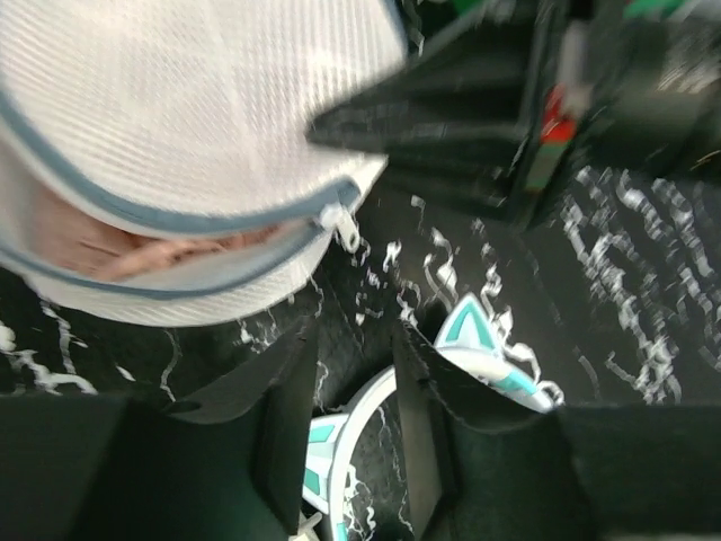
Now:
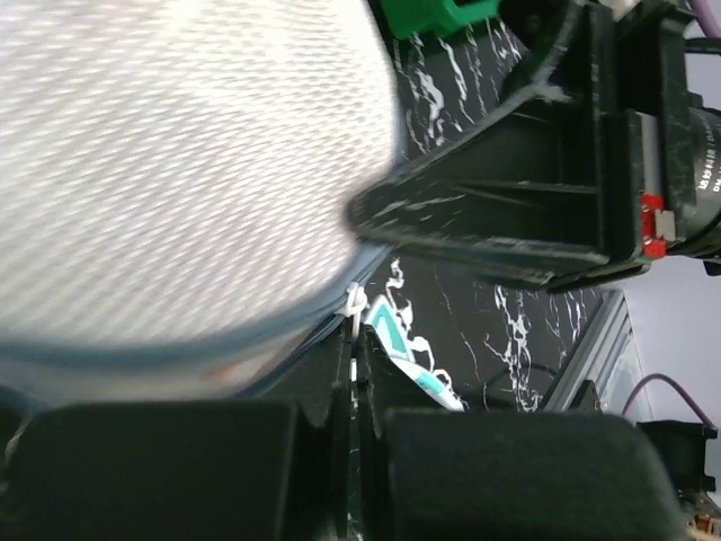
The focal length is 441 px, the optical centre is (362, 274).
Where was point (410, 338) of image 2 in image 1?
[510, 345]
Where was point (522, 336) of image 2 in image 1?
[664, 362]
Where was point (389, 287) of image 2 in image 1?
[484, 293]
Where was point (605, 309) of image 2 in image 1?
out of view
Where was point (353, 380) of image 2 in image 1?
on the gripper
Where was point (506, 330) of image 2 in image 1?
[639, 352]
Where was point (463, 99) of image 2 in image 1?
hidden
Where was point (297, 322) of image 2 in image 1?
moved
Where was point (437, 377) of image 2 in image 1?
[544, 389]
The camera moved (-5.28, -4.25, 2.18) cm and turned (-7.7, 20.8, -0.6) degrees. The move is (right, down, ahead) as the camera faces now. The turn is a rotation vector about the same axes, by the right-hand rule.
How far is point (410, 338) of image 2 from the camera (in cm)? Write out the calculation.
In image 1: (510, 345)
Lens distortion: small
With the camera's turn undone = (510, 345) rotated by (7.7, -20.8, 0.6) degrees = (343, 283)
Shift in x = 343 - 410 = -67 px
Pixels from centre = 343 - 362 = -19 px
Depth = (focal length · move right - pixels from centre · move ahead) / shift = (441 · (-5.28) - (-19) · 2.18) / (-67) = (-2328.48 - (-41.42)) / (-67) = -2287.06 / (-67) = 34.1 cm
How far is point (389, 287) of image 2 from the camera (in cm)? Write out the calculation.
In image 1: (484, 293)
Lens distortion: small
With the camera's turn undone = (484, 293) rotated by (7.7, -20.8, 0.6) degrees = (321, 234)
Shift in x = 321 - 389 = -68 px
Pixels from centre = 321 - 362 = -41 px
Depth = (focal length · move right - pixels from centre · move ahead) / shift = (441 · (-5.28) - (-41) · 2.18) / (-68) = (-2328.48 - (-89.38)) / (-68) = -2239.1 / (-68) = 32.9 cm
